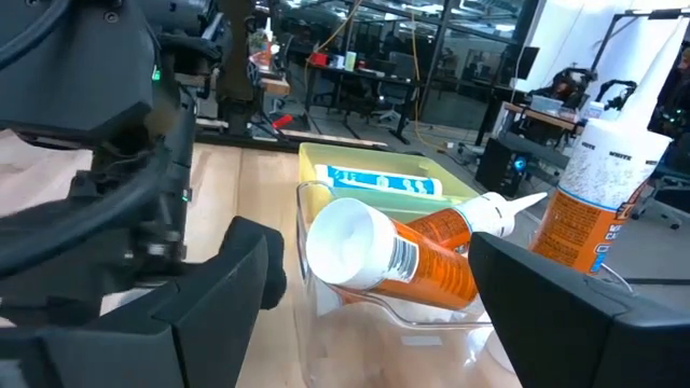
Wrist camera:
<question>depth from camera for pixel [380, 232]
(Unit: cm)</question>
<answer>19.0cm</answer>
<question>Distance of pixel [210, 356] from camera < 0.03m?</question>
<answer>no</answer>
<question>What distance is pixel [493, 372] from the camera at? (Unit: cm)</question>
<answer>29.9cm</answer>
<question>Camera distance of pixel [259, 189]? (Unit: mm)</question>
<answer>547mm</answer>
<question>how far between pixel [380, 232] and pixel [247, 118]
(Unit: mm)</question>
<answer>587mm</answer>
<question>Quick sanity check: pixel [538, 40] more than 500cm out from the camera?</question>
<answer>no</answer>
